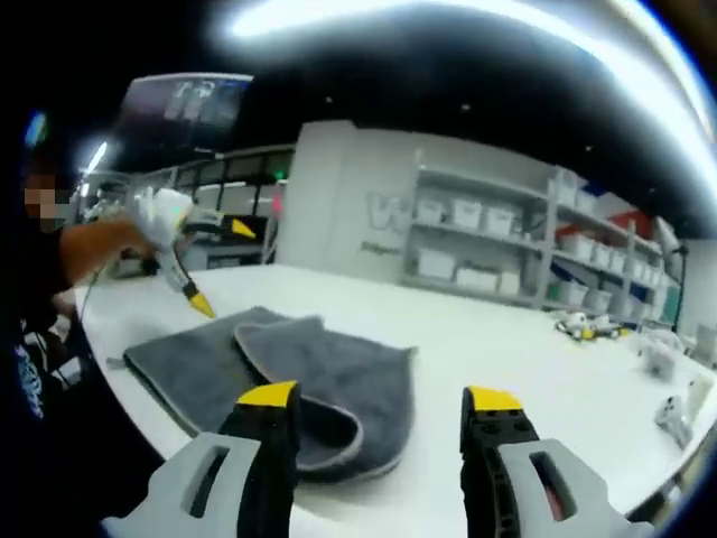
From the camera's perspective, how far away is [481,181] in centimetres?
202.0

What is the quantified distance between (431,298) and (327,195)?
222.7 cm

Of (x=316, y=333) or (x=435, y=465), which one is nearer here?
(x=435, y=465)

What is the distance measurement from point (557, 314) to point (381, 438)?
1.183 m

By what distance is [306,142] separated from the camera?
2.693 metres

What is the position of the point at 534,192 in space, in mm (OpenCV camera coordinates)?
(1652, -888, 1877)

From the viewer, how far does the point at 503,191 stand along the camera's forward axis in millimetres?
2099

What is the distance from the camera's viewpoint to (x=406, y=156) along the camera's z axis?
2.707m

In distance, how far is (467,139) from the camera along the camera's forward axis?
2533 millimetres

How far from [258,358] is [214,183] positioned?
4.882 metres

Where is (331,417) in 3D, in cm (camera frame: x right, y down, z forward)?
(-3.3, 11.2, 16.9)

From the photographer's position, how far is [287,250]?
286.8cm

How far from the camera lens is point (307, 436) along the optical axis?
0.161 meters

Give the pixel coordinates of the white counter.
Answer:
(504, 325)

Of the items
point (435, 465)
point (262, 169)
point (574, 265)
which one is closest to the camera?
point (435, 465)

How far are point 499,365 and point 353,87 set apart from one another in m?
2.874

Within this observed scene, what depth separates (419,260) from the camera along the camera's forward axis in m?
2.468

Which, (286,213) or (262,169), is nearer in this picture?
(286,213)
